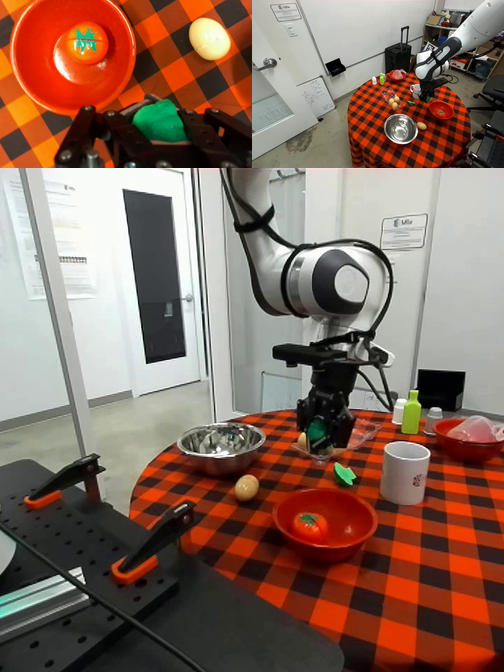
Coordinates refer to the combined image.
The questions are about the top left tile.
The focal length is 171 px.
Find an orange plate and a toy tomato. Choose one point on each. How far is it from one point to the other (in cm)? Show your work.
Orange plate: pixel (34, 76), depth ≈ 24.2 cm
Toy tomato: pixel (88, 52), depth ≈ 23.0 cm
Difference across the image ≈ 8.4 cm
Depth difference = 24.2 - 23.0 = 1.2 cm
Total distance = √(difference across the image² + depth difference²) = √(8.4² + 1.2²) = 8.5 cm
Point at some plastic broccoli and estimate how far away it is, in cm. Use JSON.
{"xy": [160, 122], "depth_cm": 10.8}
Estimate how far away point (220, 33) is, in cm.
22.6
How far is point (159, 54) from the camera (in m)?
0.269
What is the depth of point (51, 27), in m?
0.256
